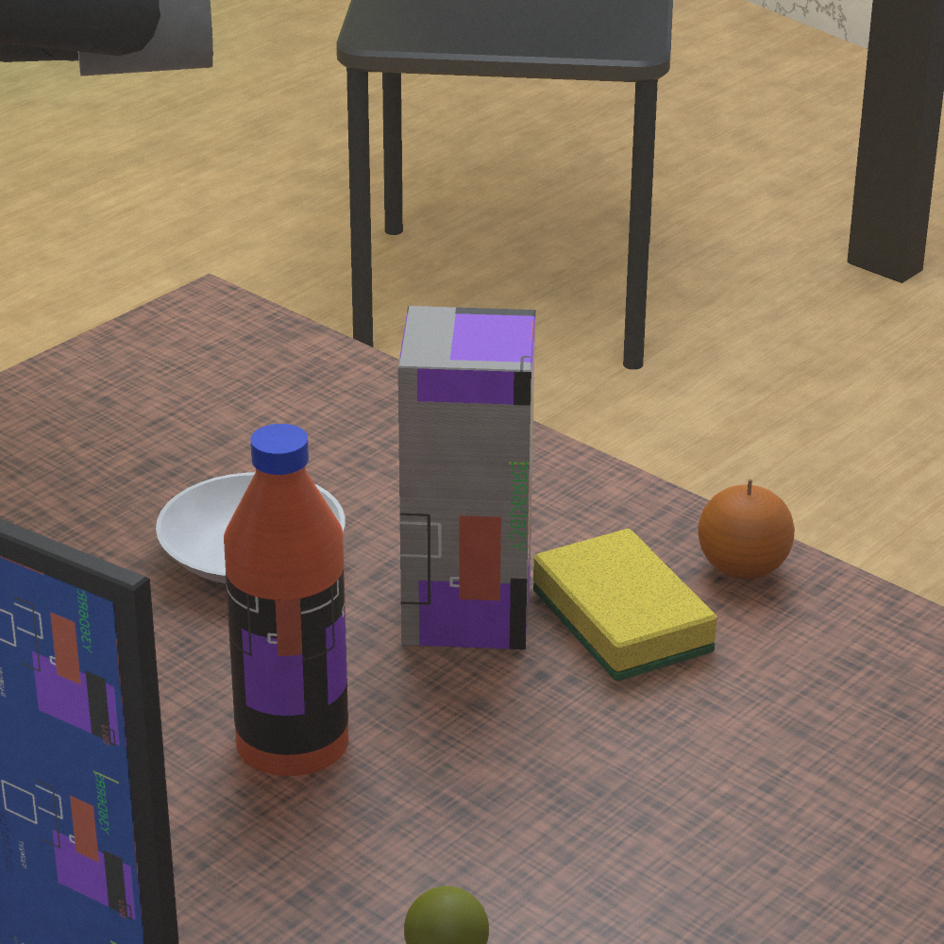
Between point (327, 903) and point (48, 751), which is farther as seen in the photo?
point (327, 903)

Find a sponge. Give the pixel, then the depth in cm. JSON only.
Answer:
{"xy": [624, 604], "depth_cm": 144.8}

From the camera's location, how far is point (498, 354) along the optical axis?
136.6 cm

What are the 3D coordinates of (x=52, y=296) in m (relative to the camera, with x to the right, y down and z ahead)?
(-0.615, -0.257, 3.567)

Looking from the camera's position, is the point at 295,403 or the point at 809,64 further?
the point at 809,64

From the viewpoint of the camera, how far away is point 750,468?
10.426 feet

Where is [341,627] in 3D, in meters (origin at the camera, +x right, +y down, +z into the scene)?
(-0.071, 0.085, 1.326)

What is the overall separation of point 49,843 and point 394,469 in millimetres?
781

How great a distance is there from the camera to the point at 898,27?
3.433m

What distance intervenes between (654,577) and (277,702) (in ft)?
0.879

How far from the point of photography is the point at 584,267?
143.86 inches

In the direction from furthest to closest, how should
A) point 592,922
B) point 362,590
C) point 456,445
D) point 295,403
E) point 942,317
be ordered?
point 942,317 → point 295,403 → point 362,590 → point 456,445 → point 592,922

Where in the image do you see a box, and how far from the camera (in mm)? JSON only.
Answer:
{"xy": [465, 476], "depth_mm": 1390}

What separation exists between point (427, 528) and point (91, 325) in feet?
7.095

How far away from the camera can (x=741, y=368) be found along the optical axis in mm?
3399

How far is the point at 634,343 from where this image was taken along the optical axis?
337.2 centimetres

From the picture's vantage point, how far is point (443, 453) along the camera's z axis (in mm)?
1383

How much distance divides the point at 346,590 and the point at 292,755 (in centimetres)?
18.1

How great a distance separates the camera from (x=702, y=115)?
13.535 feet
